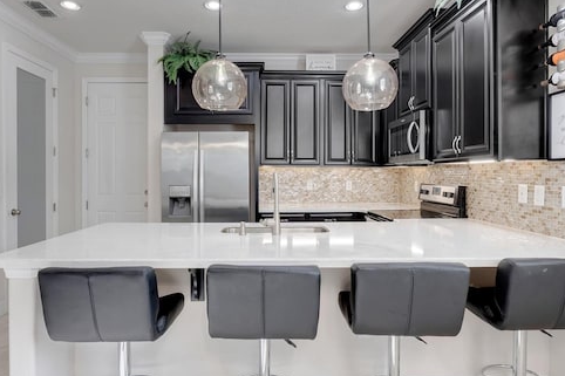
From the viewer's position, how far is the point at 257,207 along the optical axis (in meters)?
4.08

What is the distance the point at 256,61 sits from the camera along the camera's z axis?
4388 millimetres

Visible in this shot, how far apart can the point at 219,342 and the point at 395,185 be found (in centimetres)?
327

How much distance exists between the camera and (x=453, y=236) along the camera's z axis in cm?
215

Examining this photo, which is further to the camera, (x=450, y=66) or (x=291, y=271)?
(x=450, y=66)

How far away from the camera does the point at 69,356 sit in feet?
6.67

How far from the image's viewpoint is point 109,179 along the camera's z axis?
4.56 m

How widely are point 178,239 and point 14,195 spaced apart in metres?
2.48

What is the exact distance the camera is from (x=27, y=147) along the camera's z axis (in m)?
3.89

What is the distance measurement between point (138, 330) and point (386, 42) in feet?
12.2

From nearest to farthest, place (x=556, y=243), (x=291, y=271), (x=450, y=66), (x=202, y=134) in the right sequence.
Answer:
(x=291, y=271) → (x=556, y=243) → (x=450, y=66) → (x=202, y=134)

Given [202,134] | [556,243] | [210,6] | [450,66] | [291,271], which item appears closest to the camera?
[291,271]

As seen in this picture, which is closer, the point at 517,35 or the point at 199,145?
the point at 517,35

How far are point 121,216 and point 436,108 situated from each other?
3616mm

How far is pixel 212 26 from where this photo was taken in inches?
142

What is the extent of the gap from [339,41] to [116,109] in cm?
267

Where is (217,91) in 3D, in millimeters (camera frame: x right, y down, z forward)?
(-364, -537, 2144)

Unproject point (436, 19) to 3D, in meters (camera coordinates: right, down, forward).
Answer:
(1.10, -1.21, 2.77)

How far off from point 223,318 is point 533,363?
180cm

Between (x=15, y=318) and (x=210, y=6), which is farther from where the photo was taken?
(x=210, y=6)

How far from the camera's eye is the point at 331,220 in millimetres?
3958

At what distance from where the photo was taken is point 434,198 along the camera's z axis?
350cm

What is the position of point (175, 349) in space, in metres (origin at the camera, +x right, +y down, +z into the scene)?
(-0.57, 0.86, 2.08)
